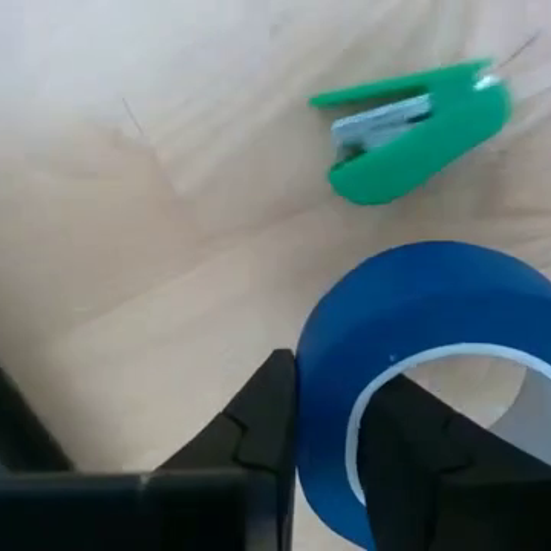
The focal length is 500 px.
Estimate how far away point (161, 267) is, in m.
0.141
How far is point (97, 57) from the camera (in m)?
0.123
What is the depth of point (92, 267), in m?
0.145
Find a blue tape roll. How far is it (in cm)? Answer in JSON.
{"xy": [469, 391], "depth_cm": 14.0}
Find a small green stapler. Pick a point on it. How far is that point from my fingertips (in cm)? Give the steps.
Where the fingertips would meet: at (319, 367), depth ≈ 11.0 cm
Small green stapler: at (415, 109), depth ≈ 10.2 cm
Ahead = object depth - fingertip depth = 10.2 - 11.0 = -0.8 cm
Right of the fingertips ≈ 1.9 cm
Down from the fingertips ≈ -5.5 cm
Total distance = √(ahead² + right² + down²) = √((-0.8)² + 1.9² + (-5.5)²) = 5.9 cm
